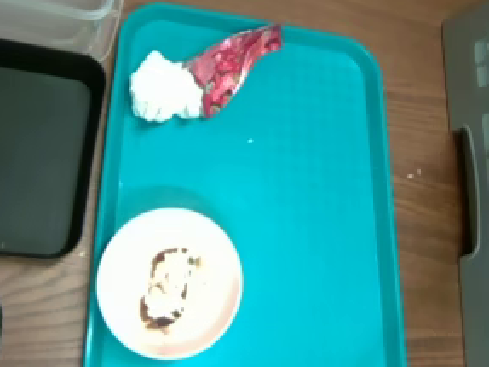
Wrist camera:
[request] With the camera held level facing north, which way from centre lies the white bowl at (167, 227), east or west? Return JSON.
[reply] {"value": "west"}
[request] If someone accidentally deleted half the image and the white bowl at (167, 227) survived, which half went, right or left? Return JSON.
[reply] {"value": "right"}
